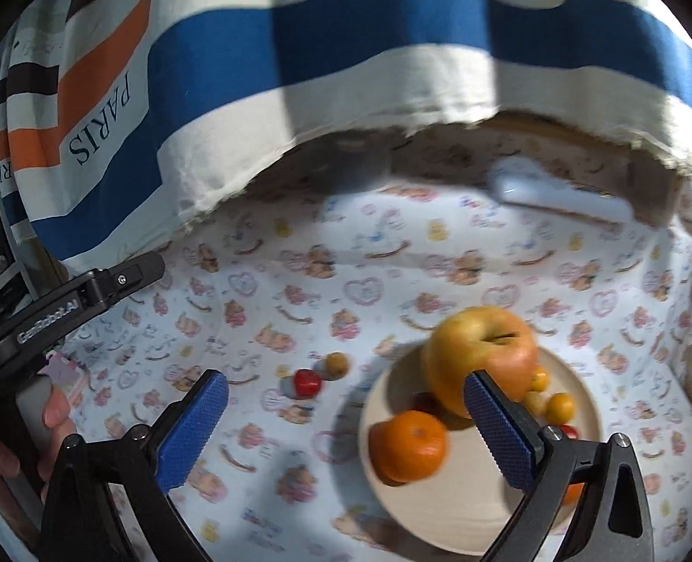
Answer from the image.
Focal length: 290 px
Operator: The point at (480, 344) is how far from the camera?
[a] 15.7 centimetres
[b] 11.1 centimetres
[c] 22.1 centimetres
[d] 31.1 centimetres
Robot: [a] 15.7 centimetres
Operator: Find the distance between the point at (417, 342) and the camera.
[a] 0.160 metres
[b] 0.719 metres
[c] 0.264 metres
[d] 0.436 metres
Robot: [c] 0.264 metres
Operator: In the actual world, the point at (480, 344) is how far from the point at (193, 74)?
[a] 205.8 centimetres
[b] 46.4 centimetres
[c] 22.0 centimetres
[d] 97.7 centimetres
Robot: [c] 22.0 centimetres
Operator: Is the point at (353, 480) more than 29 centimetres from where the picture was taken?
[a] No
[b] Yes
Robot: [a] No
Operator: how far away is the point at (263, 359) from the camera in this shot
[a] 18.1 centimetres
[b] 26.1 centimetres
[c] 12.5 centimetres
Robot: [b] 26.1 centimetres
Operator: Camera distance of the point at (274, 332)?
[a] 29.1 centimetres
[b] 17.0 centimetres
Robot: [a] 29.1 centimetres
